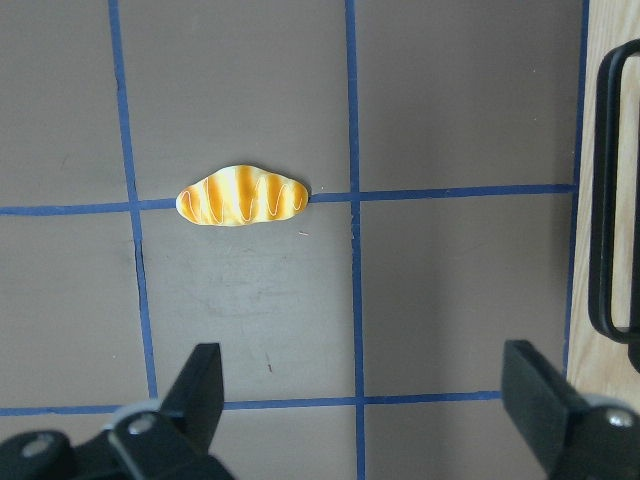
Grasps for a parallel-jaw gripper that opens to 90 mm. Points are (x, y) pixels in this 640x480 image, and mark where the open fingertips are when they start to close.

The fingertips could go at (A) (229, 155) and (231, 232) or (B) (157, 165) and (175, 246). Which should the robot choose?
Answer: A

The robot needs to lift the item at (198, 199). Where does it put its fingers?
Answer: [[241, 155], [247, 232]]

